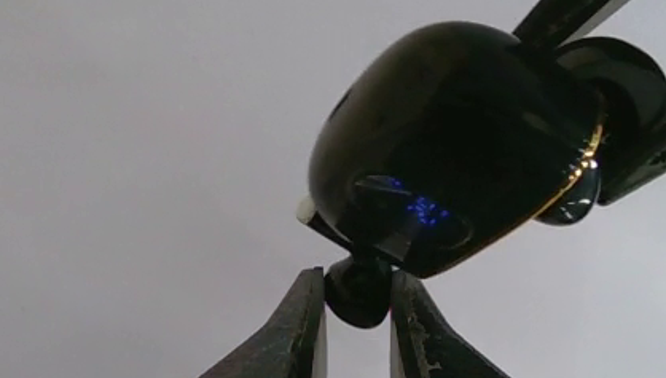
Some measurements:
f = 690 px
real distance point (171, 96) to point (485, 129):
473 millimetres
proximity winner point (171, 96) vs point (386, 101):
point (386, 101)
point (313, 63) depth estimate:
550 millimetres
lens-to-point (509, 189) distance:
100 millimetres
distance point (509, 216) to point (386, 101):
25 millimetres
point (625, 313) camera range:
619 millimetres
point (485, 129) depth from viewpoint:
96 millimetres
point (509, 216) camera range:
102 millimetres
